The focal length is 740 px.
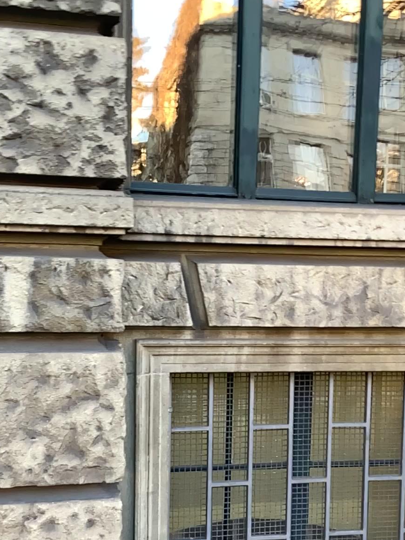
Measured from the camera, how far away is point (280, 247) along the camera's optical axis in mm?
2892

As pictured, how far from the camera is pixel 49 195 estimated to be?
2.43 m

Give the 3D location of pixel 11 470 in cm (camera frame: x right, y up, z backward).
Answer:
(-63, -66, -242)

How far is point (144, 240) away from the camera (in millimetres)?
2687

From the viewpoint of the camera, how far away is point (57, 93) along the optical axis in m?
2.42

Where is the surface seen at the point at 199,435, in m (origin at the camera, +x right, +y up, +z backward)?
(-0.01, -0.69, -3.05)

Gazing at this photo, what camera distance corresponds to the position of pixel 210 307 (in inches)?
113

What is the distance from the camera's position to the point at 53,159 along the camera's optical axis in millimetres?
2423

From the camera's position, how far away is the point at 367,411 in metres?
3.16

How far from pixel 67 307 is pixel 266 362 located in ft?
2.99

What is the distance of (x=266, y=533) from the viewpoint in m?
3.12

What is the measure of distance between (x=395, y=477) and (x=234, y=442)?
75cm

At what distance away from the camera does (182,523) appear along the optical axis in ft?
10.0

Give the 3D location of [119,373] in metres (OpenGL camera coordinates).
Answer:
(-0.29, -0.36, -2.59)
